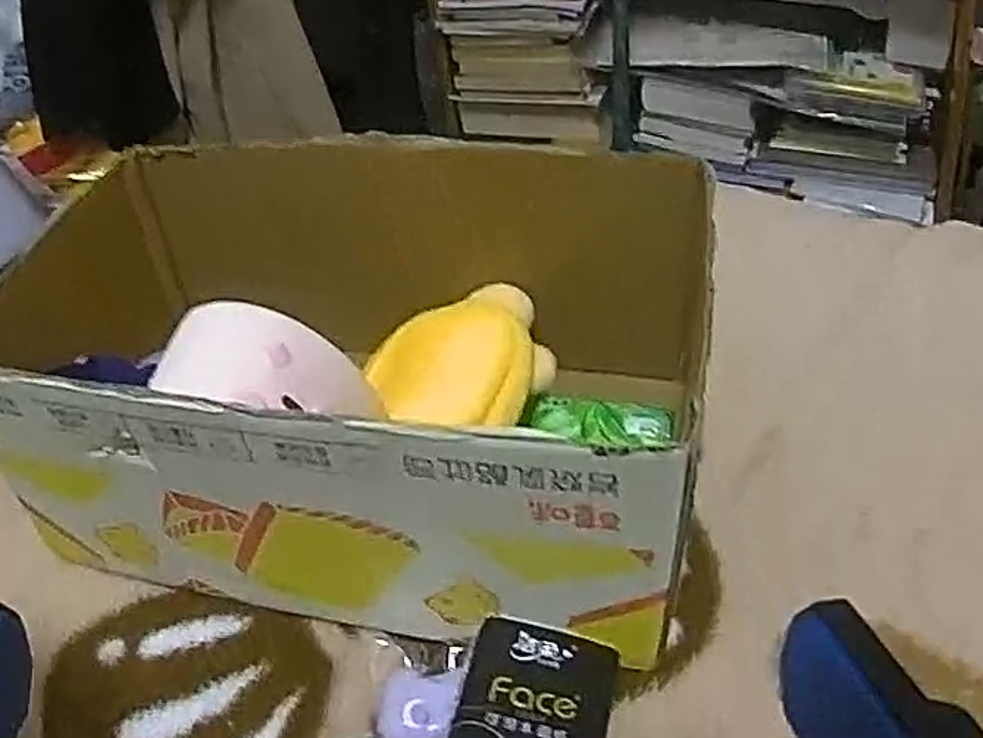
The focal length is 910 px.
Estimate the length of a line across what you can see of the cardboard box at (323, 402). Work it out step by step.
Real size ≈ 18.2 cm
Endpoints: (295, 610), (360, 138)
Apparent size = √((360 - 295)² + (610 - 138)²) = 476 px
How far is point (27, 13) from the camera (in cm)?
105.8
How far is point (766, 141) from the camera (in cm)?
110.0
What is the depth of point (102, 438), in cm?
27.7
